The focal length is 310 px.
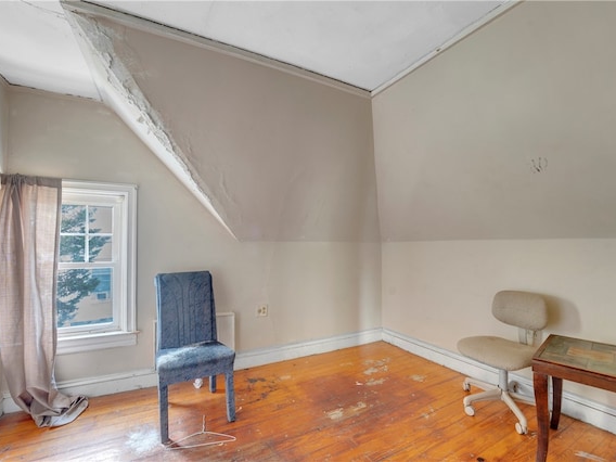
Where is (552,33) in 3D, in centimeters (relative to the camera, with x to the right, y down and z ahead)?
(121, -98, 156)

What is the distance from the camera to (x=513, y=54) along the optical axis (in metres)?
1.73

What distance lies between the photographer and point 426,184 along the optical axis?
8.98 feet

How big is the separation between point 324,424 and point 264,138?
6.63ft

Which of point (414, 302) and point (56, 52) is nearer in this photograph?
point (56, 52)

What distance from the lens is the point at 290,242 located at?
317 centimetres

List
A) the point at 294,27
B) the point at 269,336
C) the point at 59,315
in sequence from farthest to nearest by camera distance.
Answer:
the point at 269,336 > the point at 59,315 > the point at 294,27

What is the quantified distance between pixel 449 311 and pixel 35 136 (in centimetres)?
368

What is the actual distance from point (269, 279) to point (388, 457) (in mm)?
1756

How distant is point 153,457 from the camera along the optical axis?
171 centimetres

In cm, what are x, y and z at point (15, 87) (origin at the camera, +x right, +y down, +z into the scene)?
(-206, -101, 218)

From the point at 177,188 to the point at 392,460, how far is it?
2.45 m

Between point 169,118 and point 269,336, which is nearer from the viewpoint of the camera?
point 169,118

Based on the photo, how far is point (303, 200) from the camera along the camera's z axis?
9.49ft

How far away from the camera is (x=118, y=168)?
2461 mm

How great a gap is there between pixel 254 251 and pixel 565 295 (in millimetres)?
2473

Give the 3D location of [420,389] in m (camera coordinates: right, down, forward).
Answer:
(0.89, 1.26, 2.50)

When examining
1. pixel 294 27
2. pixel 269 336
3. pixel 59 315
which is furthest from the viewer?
pixel 269 336

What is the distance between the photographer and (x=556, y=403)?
76.9 inches

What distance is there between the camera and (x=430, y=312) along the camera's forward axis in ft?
10.4

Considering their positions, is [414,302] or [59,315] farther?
[414,302]

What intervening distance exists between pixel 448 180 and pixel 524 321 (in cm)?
118

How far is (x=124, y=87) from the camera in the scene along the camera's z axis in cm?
182
